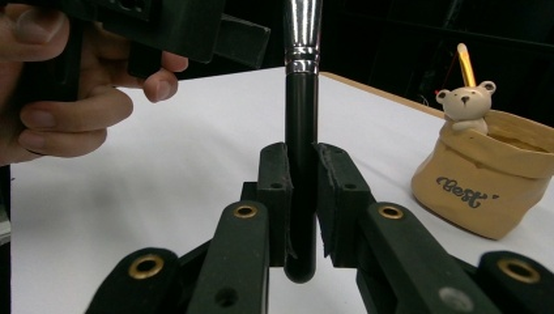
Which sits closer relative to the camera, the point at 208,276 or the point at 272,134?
the point at 208,276

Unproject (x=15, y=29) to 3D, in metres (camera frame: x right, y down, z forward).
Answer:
(-0.104, -0.050, 0.112)

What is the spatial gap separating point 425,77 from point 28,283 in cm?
203.6

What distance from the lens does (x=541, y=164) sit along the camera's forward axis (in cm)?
17.5

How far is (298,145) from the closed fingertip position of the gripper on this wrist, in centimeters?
2.6

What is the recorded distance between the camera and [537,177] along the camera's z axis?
0.591 ft

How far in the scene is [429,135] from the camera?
0.372 m

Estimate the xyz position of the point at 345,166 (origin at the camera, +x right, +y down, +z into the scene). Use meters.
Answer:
(0.020, 0.003, 0.082)

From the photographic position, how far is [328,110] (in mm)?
421

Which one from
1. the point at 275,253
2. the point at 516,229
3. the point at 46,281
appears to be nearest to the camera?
the point at 275,253

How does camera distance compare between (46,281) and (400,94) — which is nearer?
(46,281)

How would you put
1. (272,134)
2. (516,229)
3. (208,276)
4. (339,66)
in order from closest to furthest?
(208,276) → (516,229) → (272,134) → (339,66)

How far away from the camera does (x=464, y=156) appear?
201 millimetres

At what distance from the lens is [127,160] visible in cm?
27.2

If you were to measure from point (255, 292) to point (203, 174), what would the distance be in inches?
8.79

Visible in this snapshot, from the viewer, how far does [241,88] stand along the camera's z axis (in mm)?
476

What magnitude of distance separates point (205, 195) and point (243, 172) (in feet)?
0.153

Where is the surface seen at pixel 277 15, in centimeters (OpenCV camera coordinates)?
(0.5, -67.7, 135.4)

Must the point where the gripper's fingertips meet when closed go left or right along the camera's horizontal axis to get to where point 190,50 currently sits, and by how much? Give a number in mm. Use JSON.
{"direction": "left", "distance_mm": 38}

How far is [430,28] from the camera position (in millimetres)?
1050

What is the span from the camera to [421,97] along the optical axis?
6.011 feet

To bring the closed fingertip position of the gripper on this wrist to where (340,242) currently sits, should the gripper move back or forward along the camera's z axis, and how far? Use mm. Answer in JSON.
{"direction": "back", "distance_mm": 37}

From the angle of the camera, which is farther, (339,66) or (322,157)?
(339,66)

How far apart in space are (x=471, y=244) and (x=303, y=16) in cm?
21.1

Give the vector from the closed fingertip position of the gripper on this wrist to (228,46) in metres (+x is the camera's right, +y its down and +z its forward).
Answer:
(-0.038, -0.072, 0.057)

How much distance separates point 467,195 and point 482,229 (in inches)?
1.14

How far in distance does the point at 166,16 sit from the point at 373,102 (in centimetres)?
42.4
